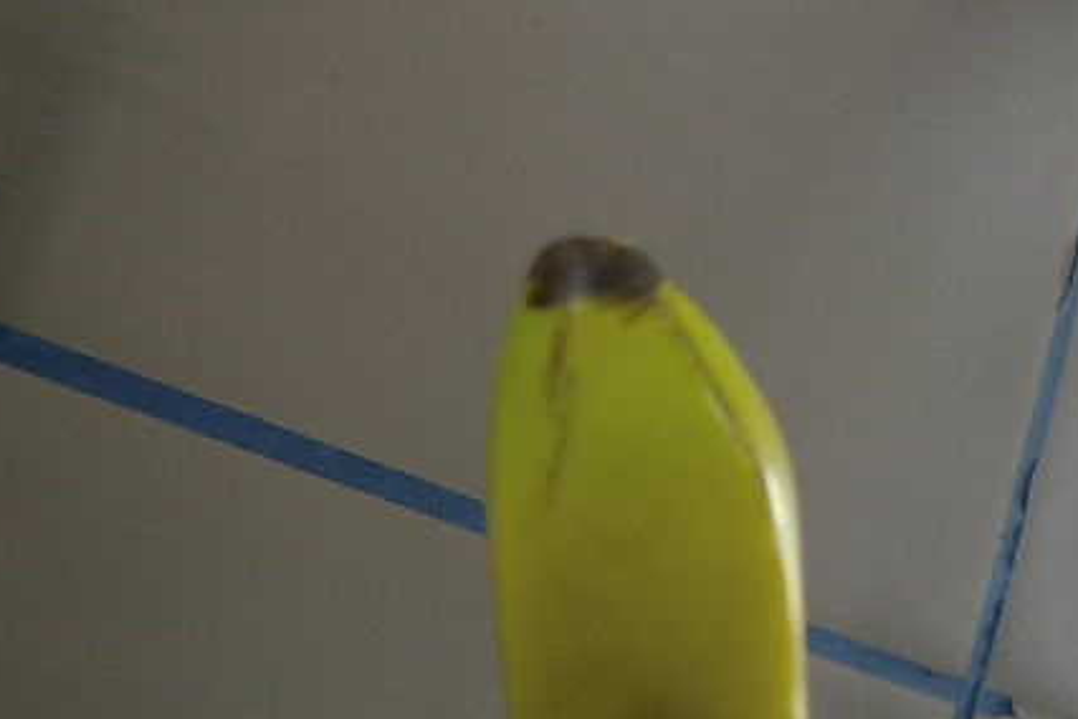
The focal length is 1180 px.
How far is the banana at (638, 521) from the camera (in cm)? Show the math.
Actual span ≈ 3.7 cm
Edges: (489, 527), (795, 515)
Span in the image = √((795 − 489)² + (527 − 515)²) = 306 px
Distance = focal length × actual span ÷ span in the image = 1180 × 3.7 ÷ 306 = 14.3 cm
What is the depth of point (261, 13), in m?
0.359
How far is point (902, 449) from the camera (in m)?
0.456
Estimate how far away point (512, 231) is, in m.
0.391
